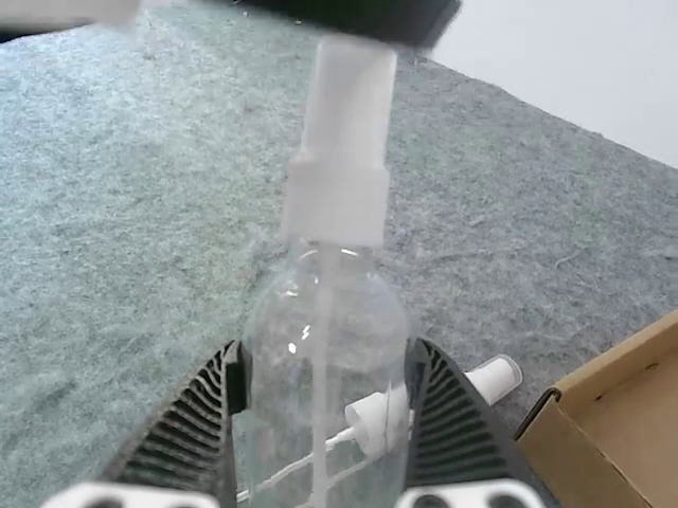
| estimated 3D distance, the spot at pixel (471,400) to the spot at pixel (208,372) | 59 millimeters. |
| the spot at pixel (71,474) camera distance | 224 millimeters. |
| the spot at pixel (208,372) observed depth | 110 millimeters. |
